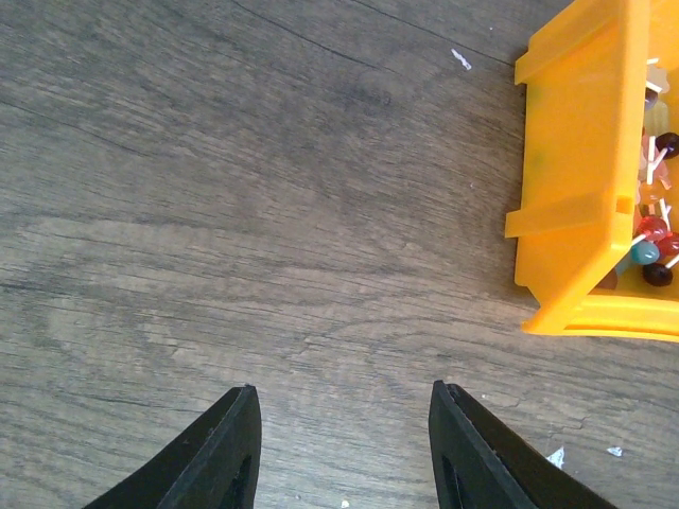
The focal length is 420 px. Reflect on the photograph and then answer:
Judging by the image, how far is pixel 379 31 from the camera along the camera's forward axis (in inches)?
8.87

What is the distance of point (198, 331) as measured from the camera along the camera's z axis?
7.72 inches

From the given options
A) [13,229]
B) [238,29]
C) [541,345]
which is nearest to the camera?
[13,229]

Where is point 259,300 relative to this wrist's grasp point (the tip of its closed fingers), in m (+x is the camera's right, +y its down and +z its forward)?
(-0.042, -0.014, 0.108)

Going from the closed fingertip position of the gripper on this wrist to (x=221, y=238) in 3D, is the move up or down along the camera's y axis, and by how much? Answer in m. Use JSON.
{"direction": "up", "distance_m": 0.044}

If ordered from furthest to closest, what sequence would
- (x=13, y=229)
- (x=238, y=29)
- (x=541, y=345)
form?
(x=541, y=345), (x=238, y=29), (x=13, y=229)

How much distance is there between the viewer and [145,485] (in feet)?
0.179

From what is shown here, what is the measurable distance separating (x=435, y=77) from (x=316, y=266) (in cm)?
12.5

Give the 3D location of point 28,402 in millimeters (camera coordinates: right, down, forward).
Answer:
(-137, 63, 179)

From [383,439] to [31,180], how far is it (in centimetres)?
20.7

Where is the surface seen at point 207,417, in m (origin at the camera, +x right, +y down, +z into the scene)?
(-0.025, 0.029, 0.075)

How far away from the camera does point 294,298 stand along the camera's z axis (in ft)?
0.679

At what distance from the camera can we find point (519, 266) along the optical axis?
0.231 m

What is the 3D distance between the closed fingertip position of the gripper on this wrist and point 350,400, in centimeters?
12.1

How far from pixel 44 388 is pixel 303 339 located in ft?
0.381

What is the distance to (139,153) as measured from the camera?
0.194 m

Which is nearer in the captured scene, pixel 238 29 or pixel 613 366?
pixel 238 29

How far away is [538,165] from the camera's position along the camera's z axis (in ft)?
0.728

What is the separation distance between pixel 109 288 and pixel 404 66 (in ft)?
0.619

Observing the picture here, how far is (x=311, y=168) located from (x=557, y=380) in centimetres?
18.4

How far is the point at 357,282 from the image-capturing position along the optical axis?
0.704 ft

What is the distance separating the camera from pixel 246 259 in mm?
203

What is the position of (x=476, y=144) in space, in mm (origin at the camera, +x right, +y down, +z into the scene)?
(75, -64, 235)

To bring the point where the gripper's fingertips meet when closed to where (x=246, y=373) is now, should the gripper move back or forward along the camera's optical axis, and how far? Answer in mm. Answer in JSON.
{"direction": "forward", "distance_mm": 105}

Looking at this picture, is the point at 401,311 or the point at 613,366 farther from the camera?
the point at 613,366

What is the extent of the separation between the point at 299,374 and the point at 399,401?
0.179 feet
